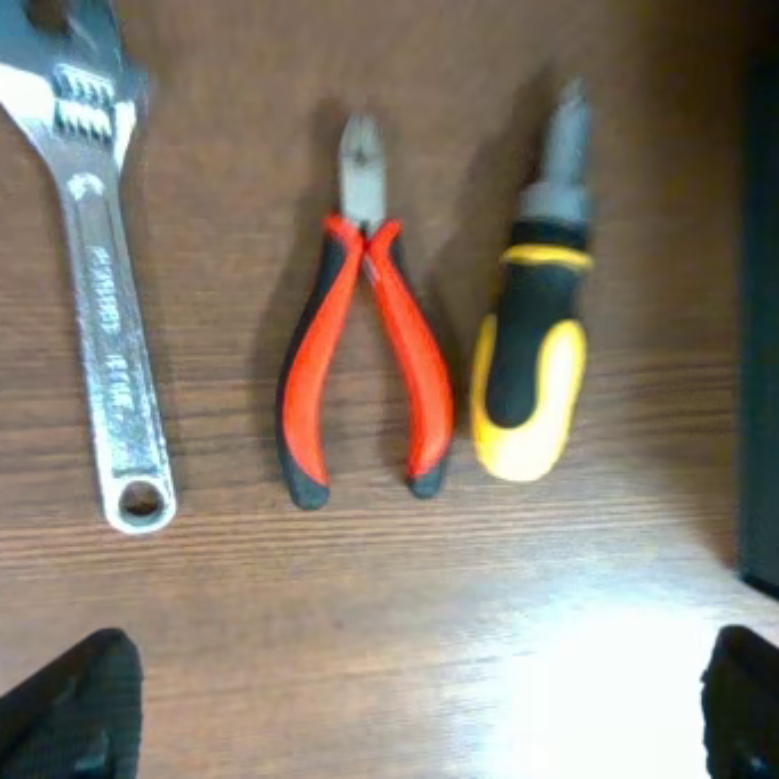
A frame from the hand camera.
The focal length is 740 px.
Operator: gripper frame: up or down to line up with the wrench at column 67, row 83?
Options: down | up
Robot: up
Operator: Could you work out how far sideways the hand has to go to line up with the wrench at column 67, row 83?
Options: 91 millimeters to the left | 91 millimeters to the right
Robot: 91 millimeters to the left
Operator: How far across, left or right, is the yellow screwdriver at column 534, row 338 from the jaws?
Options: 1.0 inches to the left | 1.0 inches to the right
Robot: 1.0 inches to the right
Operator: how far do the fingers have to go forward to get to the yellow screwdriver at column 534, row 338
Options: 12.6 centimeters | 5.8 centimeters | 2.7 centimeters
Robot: 12.6 centimeters
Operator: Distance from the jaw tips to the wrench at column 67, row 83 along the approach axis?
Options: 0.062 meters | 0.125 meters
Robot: 0.125 meters
